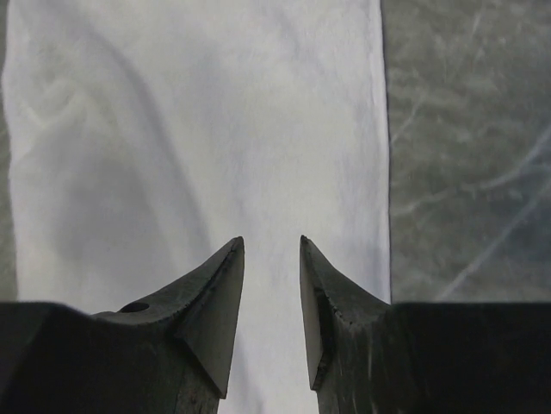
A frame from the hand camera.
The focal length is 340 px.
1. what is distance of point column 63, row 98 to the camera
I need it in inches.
about 12.2 inches
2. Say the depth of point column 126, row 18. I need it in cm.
about 28.4 centimeters
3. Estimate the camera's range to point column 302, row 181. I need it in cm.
about 25.9 centimeters
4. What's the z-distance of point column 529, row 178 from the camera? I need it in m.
about 0.219 meters
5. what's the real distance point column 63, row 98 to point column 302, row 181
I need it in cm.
about 23.9 centimeters
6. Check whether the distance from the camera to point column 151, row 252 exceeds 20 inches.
no
